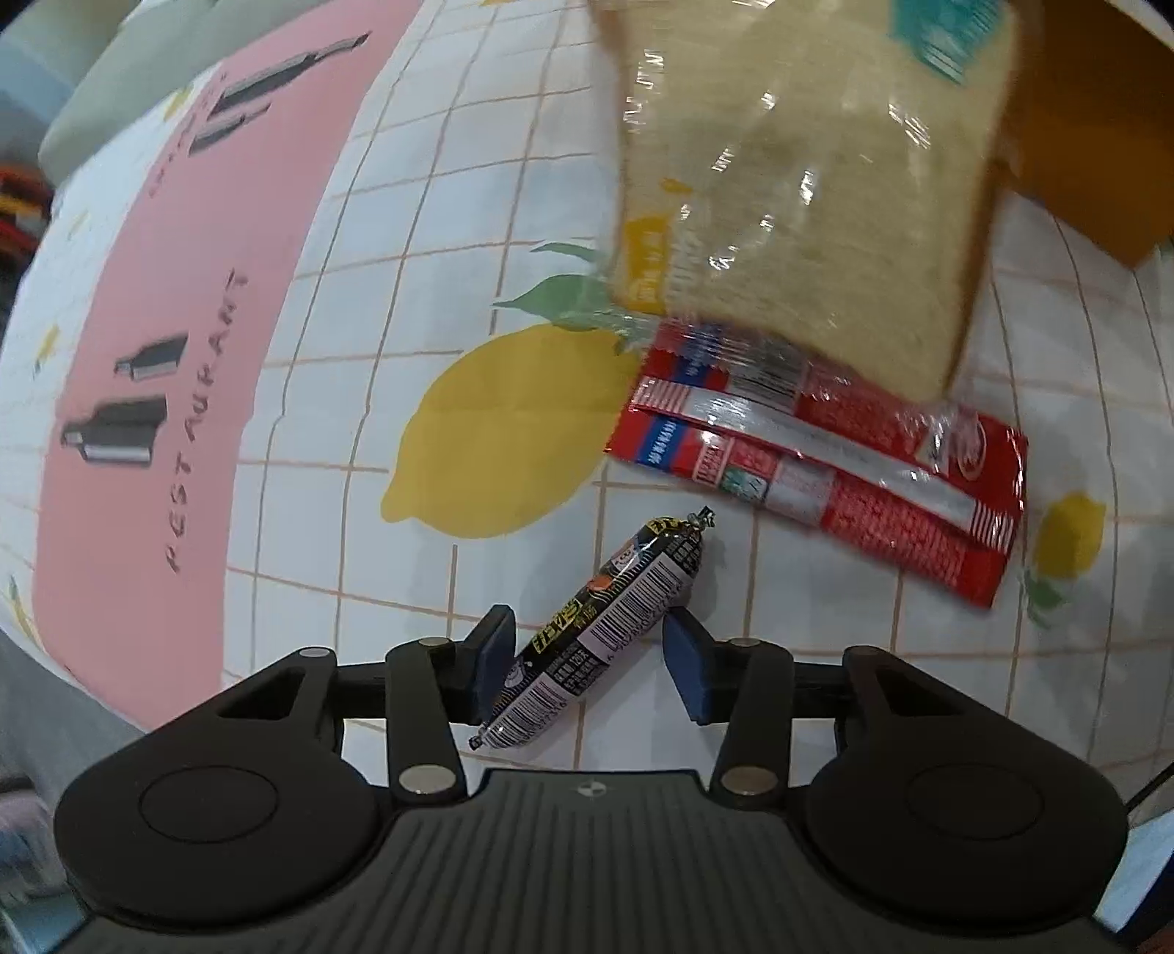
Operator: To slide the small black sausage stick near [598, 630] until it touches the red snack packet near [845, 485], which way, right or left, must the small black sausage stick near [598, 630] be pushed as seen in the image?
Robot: Right
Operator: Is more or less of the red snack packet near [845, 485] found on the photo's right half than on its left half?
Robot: More
